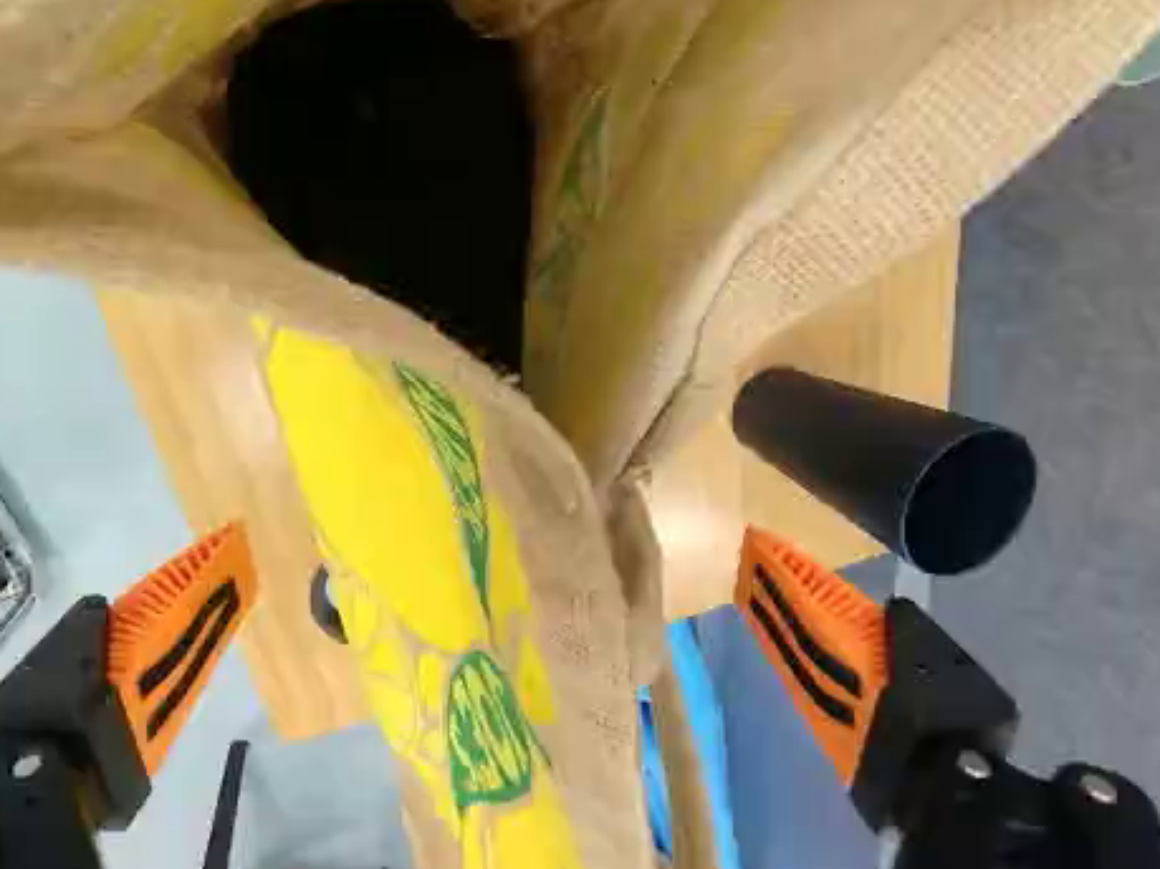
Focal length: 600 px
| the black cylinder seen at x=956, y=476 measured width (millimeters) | 76 |
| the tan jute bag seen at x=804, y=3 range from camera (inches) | 5.4 |
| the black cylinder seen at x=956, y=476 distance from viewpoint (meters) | 0.361 |
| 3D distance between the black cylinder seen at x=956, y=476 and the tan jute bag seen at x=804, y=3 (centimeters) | 33.4 |
